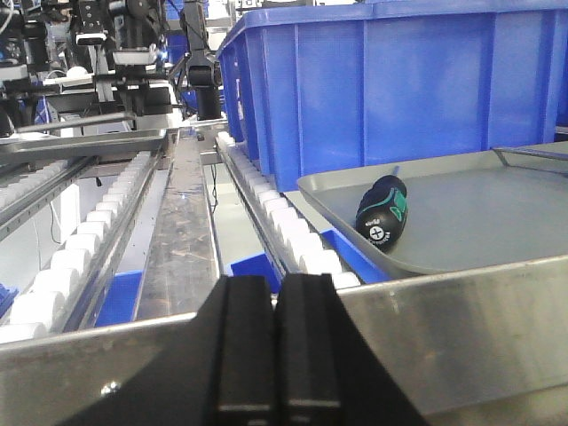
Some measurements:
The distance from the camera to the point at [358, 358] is 79 mm.
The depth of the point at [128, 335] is 139 mm.
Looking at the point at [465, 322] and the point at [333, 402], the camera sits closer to the point at [333, 402].
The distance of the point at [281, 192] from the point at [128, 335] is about 317 mm.
